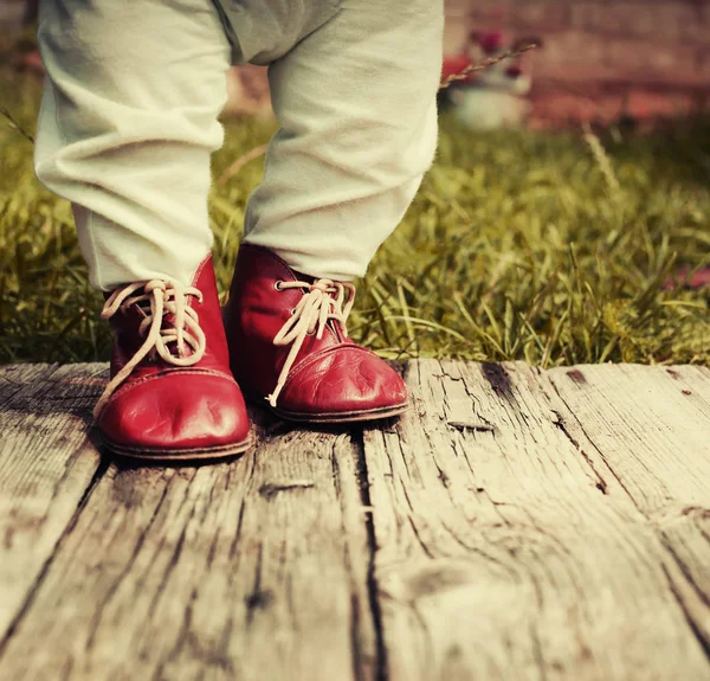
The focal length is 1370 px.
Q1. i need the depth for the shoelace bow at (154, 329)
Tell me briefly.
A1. That's 59.9cm.

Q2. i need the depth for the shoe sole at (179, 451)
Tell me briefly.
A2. That's 56.9cm.

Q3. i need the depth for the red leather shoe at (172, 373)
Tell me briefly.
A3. That's 60.0cm.

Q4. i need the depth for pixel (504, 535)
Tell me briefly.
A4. That's 51.9cm.

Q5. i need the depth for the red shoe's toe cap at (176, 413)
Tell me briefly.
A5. That's 57.9cm.

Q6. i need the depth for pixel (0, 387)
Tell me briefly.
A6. That's 67.9cm.

